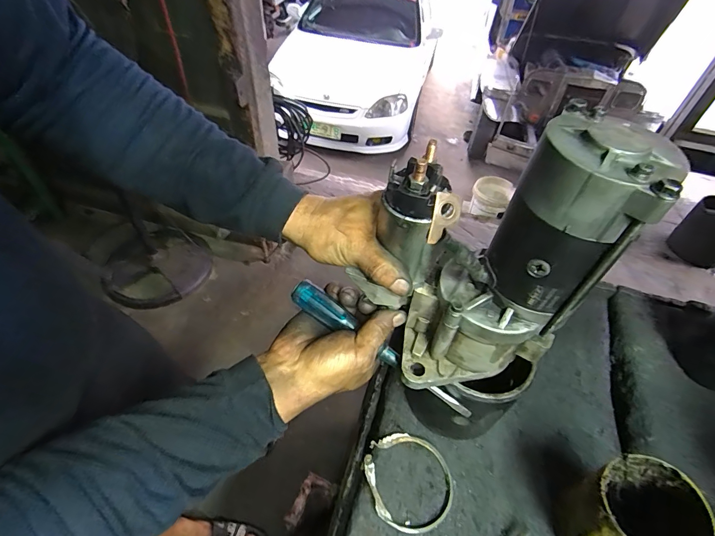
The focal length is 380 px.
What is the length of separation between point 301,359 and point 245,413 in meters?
0.060

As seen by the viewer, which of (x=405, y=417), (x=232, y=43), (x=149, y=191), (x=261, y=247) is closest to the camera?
(x=149, y=191)

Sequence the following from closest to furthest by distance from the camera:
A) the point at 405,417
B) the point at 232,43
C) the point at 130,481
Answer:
the point at 130,481, the point at 405,417, the point at 232,43

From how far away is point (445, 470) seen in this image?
1.289ft

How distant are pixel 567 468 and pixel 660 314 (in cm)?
26.4

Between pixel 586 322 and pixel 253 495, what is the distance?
0.945 meters

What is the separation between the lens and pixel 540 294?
0.272 metres

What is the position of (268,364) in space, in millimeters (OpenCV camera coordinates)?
(-77, 84, 329)

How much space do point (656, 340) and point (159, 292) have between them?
143.6cm

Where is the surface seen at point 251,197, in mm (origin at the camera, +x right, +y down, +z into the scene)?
(-91, -61, 326)

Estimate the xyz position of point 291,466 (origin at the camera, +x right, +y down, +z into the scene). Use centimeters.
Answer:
(-18.7, 56.2, 107.4)

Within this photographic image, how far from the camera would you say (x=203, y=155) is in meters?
0.320

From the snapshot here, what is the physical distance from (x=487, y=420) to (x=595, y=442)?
0.143m

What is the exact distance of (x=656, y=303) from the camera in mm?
521

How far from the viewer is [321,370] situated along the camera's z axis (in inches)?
12.55

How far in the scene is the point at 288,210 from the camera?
336 millimetres

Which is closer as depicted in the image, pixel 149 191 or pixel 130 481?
pixel 130 481

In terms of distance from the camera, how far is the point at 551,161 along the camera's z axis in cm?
22.1

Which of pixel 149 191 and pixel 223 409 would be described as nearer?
pixel 223 409

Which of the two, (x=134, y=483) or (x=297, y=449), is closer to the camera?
(x=134, y=483)

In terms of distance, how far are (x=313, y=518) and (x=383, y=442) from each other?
750 mm

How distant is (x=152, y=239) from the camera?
1.445 meters

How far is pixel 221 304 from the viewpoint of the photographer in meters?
1.386
